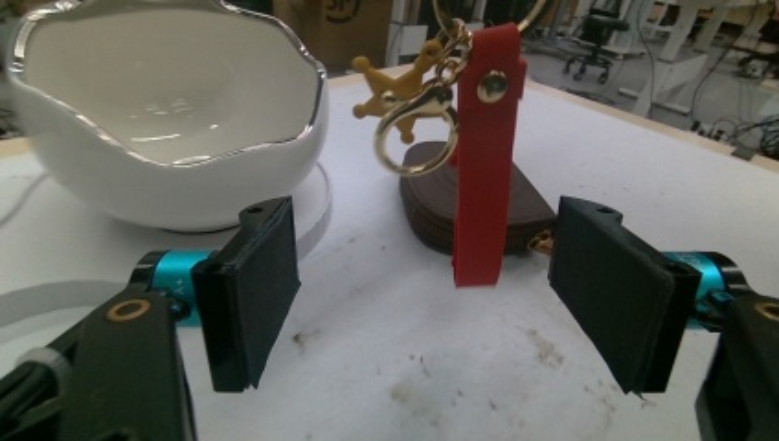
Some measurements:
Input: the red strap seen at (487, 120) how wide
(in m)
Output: 0.017m.
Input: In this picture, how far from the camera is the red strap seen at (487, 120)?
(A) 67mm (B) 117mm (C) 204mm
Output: B
